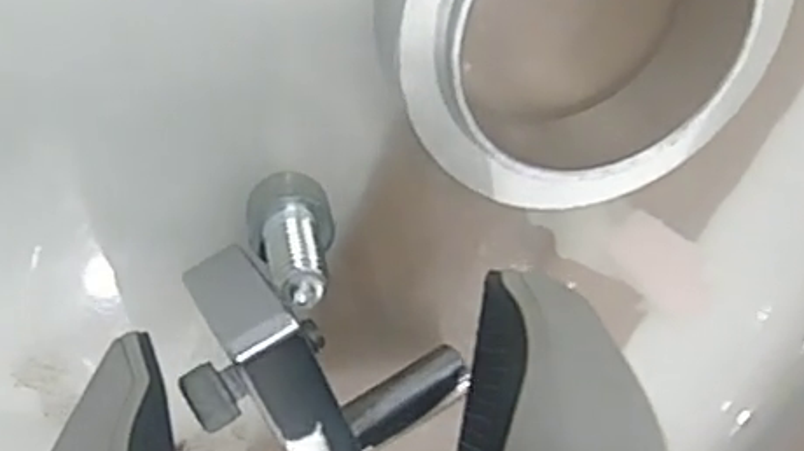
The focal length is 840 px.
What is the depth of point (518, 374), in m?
0.106
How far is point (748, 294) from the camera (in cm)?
15.5
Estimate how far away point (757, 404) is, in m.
0.175
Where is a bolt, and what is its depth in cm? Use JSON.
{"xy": [292, 228], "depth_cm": 12.5}
